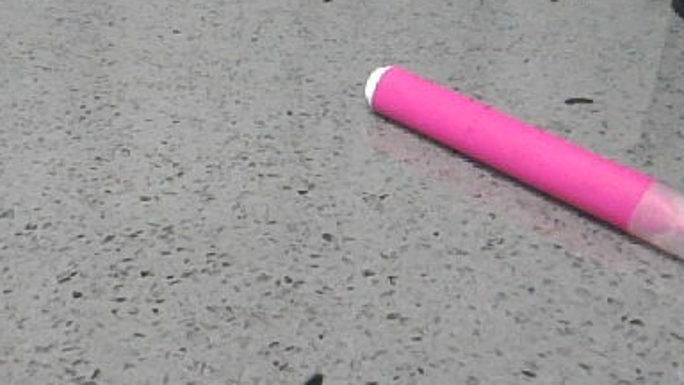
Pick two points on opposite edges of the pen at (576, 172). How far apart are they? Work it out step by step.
Actual size: about 1.5 cm
Endpoints: (565, 200), (587, 149)
Size in the image = sqrt((587 - 565)^2 + (200 - 149)^2) = 56 px
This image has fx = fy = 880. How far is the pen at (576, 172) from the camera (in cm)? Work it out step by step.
Depth = focal length * actual size / size in the image = 880 * 1.5 / 56 = 23.6 cm
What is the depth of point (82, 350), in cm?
19.7
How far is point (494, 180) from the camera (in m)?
0.259
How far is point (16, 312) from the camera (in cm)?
20.8
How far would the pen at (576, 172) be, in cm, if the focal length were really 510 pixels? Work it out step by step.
Depth = focal length * actual size / size in the image = 510 * 1.5 / 56 = 13.7 cm
